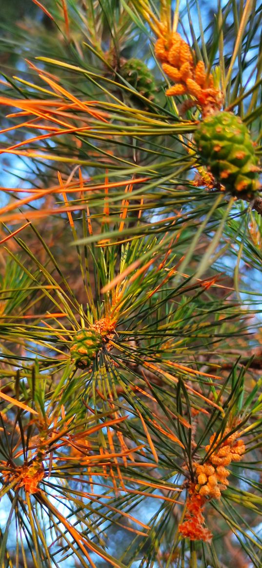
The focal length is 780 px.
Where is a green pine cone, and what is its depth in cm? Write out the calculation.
Location: (228, 153)
Opposite edges: (210, 116), (250, 196)
Apparent span = sqrt((250 - 210)**2 + (196 - 116)**2) = 89 px
True span ~ 3.6 cm
Distance = focal length * true span / apparent span = 780 * 3.6 / 89 = 31.6 cm
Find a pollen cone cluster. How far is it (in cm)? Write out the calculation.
Location: (209, 483)
Opposite edges: (185, 538), (228, 429)
Apparent span = sqrt((228 - 185)**2 + (538 - 429)**2) = 117 px
True span ~ 5.6 cm
Distance = focal length * true span / apparent span = 780 * 5.6 / 117 = 37.3 cm
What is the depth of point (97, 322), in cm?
40.0
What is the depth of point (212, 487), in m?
0.365
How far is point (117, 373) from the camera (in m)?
0.381
